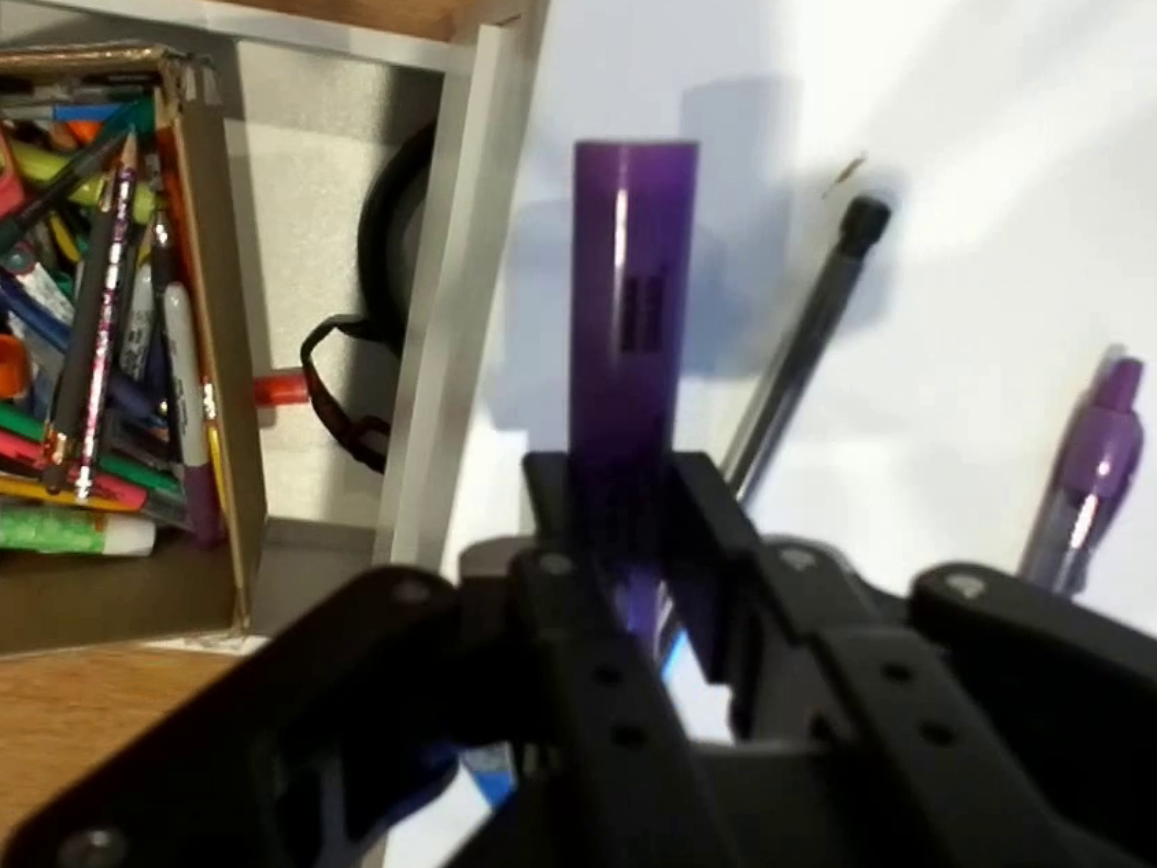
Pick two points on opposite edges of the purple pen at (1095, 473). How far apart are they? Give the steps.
Actual size ≈ 1.6 cm
Opposite edges: (1056, 458), (1130, 486)
Size in the image = √((1130 − 1056)² + (486 − 458)²) = 79 px
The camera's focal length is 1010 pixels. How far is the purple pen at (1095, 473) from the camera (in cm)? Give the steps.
Distance = focal length × actual size ÷ size in the image = 1010 × 1.6 ÷ 79 = 20.5 cm
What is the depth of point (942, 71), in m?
0.199
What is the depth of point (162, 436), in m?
0.467
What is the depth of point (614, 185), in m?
0.144
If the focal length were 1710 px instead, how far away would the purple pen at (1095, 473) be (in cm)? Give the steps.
Distance = focal length × actual size ÷ size in the image = 1710 × 1.6 ÷ 79 = 34.6 cm
